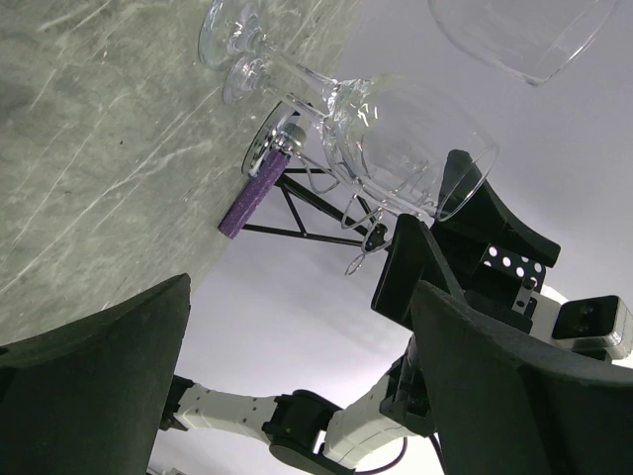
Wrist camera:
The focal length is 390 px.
For this image, is the point at (135,139) less than 18 cm away from the camera?
Nope.
From where the camera stands, is the point at (384,65) or the point at (252,426) closer? Tell me briefly.
Looks like the point at (252,426).
Is it the point at (458,196) or the point at (171,437) that's farther from the camera? Tell me briefly.
It's the point at (171,437).
how far is it the point at (384,65) to the point at (467,18)
Tell me briefly.
57.0 cm or so.
